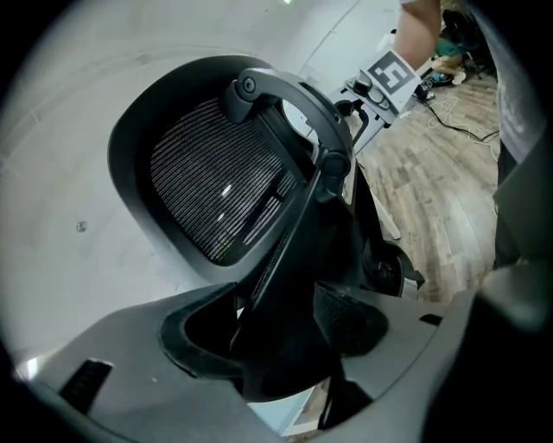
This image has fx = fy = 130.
If you measured from the camera, would pixel (376, 186) or pixel (387, 190) be closer? Answer: Pixel (387, 190)
I need the actual distance from pixel (376, 186) to pixel (393, 217), not the on-screen one. Round it. Answer: Approximately 0.8 metres
depth from camera for pixel (393, 217)
Round it. Answer: Approximately 1.4 metres
